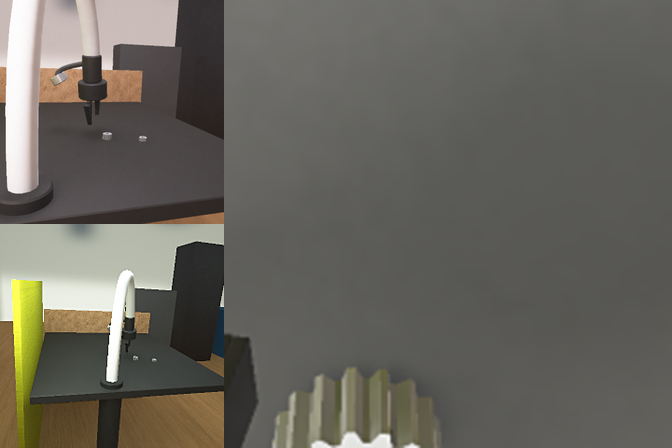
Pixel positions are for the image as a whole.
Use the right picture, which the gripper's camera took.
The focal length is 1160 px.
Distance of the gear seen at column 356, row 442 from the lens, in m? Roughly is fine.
0.18 metres

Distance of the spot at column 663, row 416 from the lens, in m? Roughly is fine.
0.20 metres

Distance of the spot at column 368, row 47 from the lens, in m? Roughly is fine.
0.16 metres

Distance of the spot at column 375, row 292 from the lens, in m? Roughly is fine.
0.18 metres

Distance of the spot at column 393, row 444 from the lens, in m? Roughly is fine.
0.18 metres

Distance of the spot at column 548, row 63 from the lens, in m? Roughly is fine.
0.16 metres

